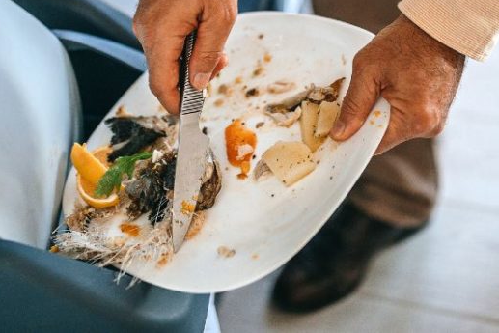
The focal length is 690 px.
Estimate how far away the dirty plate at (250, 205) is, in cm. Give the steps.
Opposite edges: (337, 21), (209, 294)
True span ≈ 30.7 cm
Apparent span = √((337 − 209)² + (294 − 21)²) = 302 px
Distance from the camera = focal length × true span ÷ apparent span = 690 × 30.7 ÷ 302 = 70.1 cm
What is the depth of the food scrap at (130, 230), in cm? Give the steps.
Opposite edges: (119, 225), (140, 232)
True span ≈ 2.1 cm
Apparent span = √((140 − 119)² + (232 − 225)²) = 22 px
Distance from the camera = focal length × true span ÷ apparent span = 690 × 2.1 ÷ 22 = 65.9 cm
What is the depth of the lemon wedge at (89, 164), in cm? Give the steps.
Opposite edges: (72, 148), (101, 178)
True span ≈ 4.4 cm
Apparent span = √((101 − 72)² + (178 − 148)²) = 42 px
Distance from the camera = focal length × true span ÷ apparent span = 690 × 4.4 ÷ 42 = 72.3 cm
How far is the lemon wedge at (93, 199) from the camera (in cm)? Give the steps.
Opposite edges: (76, 181), (118, 201)
True span ≈ 4.8 cm
Apparent span = √((118 − 76)² + (201 − 181)²) = 47 px
Distance from the camera = focal length × true span ÷ apparent span = 690 × 4.8 ÷ 47 = 70.5 cm
